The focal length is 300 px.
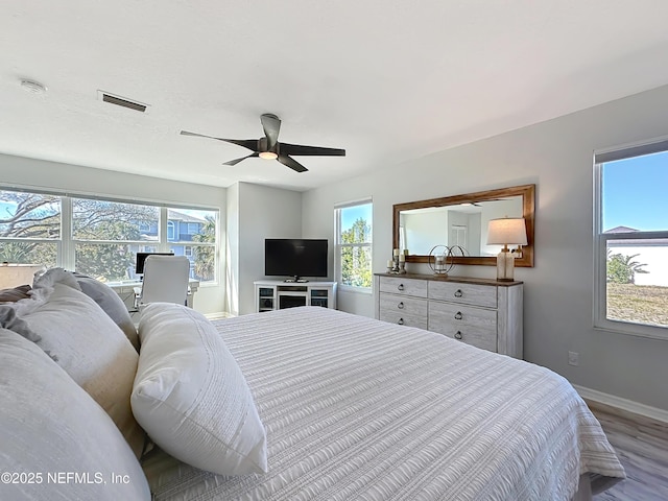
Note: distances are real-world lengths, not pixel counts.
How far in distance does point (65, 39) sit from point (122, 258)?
144 inches

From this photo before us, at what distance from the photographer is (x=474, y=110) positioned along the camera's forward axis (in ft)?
8.53

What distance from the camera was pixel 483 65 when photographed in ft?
6.50

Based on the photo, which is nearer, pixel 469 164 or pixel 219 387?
pixel 219 387

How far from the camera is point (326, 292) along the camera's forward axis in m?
5.01

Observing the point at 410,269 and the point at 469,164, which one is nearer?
the point at 469,164

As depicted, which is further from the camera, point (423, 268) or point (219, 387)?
point (423, 268)

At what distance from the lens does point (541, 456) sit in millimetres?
914

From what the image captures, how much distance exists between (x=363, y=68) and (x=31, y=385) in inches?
88.4

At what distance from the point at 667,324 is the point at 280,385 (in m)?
2.94

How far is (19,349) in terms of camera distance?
0.54 m

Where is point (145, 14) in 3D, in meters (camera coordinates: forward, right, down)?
(1.58, -1.01, -1.27)

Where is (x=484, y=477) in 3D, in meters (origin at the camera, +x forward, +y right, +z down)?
(0.76, 0.39, 0.58)

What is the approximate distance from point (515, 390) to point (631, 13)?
6.72ft

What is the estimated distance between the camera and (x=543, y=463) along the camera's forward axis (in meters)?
0.91

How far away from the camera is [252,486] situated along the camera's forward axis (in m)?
0.68

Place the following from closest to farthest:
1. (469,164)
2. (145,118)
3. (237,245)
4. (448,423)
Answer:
(448,423) → (145,118) → (469,164) → (237,245)

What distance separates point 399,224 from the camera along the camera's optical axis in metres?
4.17

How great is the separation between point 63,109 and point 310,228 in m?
3.82

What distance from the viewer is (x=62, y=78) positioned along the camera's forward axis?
7.10 ft

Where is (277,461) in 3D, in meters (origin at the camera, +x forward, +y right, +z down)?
(0.75, -0.14, 0.53)

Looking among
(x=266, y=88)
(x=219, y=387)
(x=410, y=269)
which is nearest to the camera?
(x=219, y=387)

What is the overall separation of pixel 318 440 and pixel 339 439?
0.06 m
